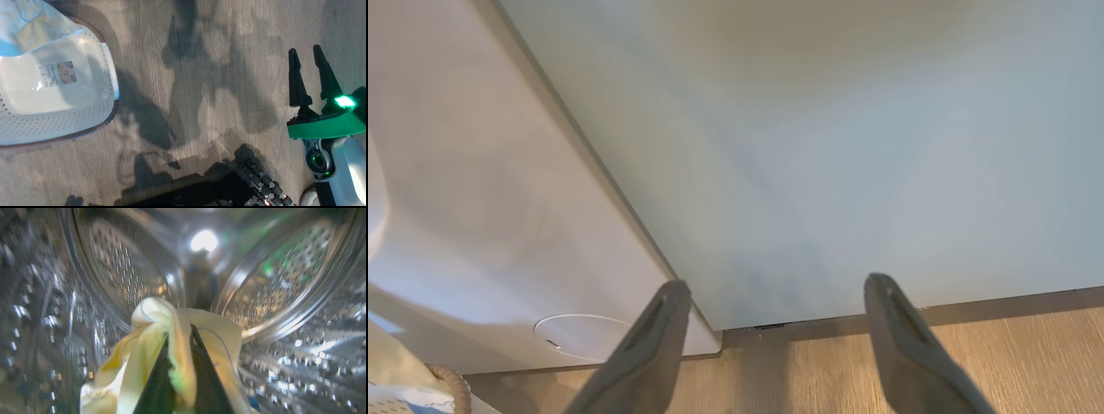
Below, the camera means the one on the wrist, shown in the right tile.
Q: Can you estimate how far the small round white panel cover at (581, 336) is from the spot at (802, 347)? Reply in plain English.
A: 22 cm
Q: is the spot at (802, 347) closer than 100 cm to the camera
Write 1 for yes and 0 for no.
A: 1
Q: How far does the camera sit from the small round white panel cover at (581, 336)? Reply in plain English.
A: Roughly 42 cm from the viewpoint.
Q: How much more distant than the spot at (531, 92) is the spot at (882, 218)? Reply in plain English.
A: 6 cm farther.
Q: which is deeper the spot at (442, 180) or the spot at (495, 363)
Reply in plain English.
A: The spot at (495, 363) is more distant.
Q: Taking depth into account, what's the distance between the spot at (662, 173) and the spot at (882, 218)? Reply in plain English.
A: Close to 14 cm.
